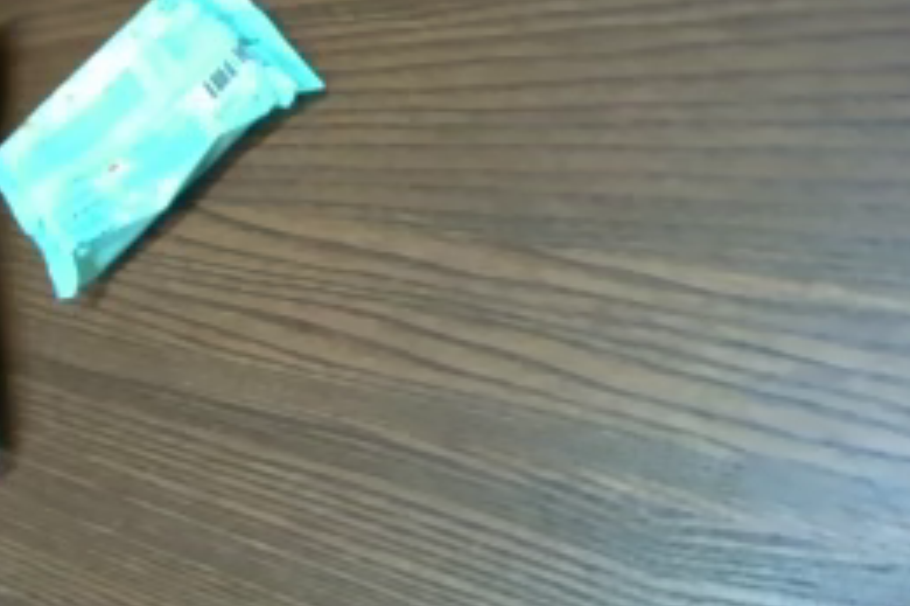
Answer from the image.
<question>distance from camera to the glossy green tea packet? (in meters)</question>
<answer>The depth is 0.44 meters.</answer>
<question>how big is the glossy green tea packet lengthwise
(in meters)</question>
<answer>Approximately 0.12 meters.</answer>
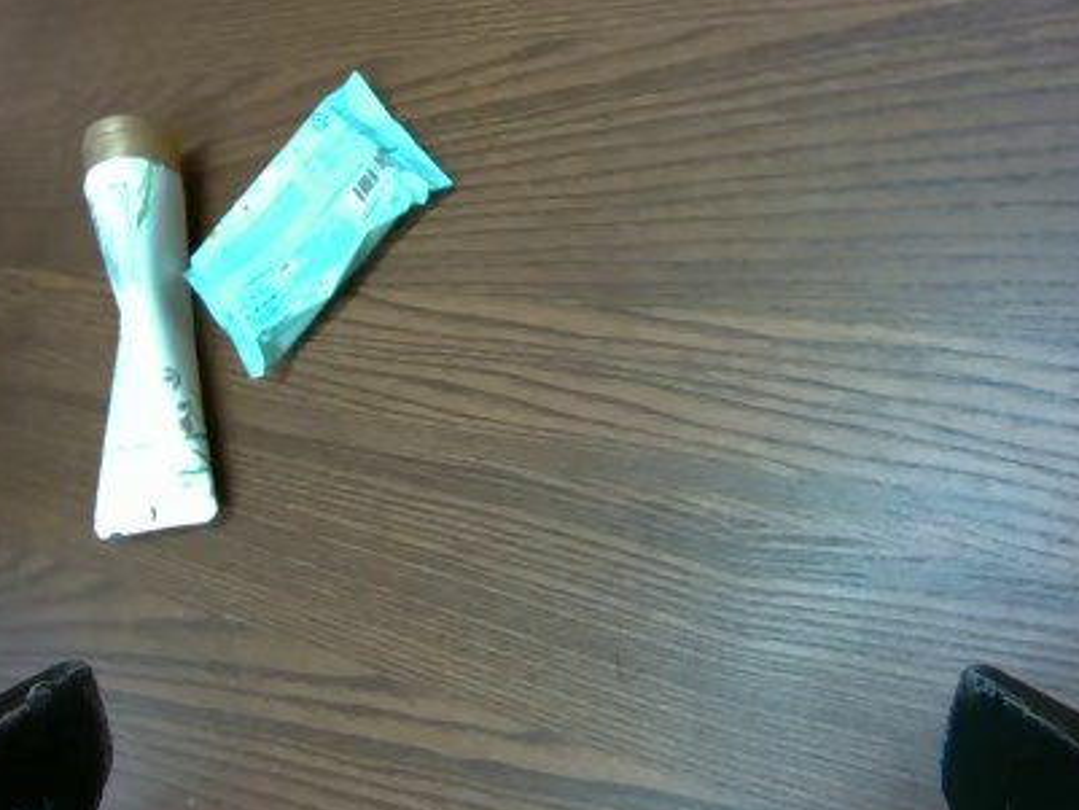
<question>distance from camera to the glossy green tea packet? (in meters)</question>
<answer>The depth is 0.40 meters.</answer>
